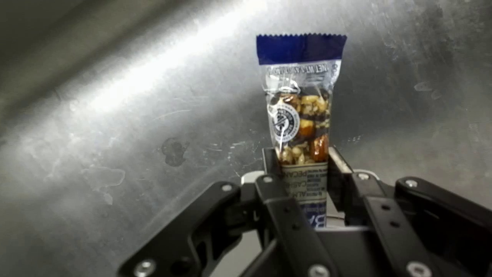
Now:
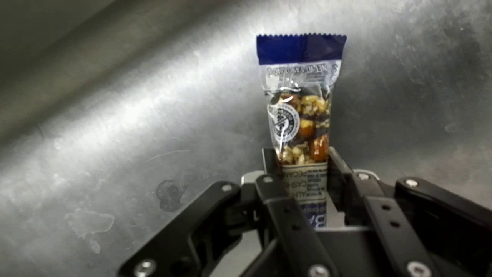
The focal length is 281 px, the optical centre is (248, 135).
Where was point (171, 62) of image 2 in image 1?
[173, 29]
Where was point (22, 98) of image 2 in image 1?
[40, 63]
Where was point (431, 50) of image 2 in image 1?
[404, 16]
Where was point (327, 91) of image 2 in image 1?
moved
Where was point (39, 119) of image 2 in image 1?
[56, 83]
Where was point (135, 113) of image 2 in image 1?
[141, 77]
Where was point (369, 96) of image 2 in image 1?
[349, 59]
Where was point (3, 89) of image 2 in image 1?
[23, 55]
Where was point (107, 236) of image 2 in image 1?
[119, 188]
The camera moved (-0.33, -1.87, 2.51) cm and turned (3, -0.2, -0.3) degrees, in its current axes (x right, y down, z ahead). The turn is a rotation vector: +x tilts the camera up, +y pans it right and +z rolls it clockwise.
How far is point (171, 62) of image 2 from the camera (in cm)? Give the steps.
In image 1: (173, 29)
Lens distortion: small
With the camera's turn undone = (173, 29) rotated by (-3, 0.2, 0.3) degrees = (176, 45)
Disparity in y = 45 - 62 = -17 px
Pixels from centre = 45 - 135 = -90 px
Depth = (focal length * move down - pixels from centre * move ahead) / disparity = (281 * (-1.87) - (-90) * 2.51) / (-17) = (-525.47 - (-225.9)) / (-17) = -299.57 / (-17) = 17.6 cm
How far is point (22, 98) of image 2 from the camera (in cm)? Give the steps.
In image 1: (40, 63)
Lens distortion: small
With the camera's turn undone = (40, 63) rotated by (-3, 0.2, 0.3) degrees = (44, 78)
Disparity in x = 44 - 22 = 22 px
Pixels from centre = 44 - 248 = -204 px
Depth = (focal length * move right - pixels from centre * move ahead) / disparity = (281 * (-0.33) - (-204) * 2.51) / 22 = (-92.73 - (-512.04)) / 22 = 419.31 / 22 = 19.1 cm
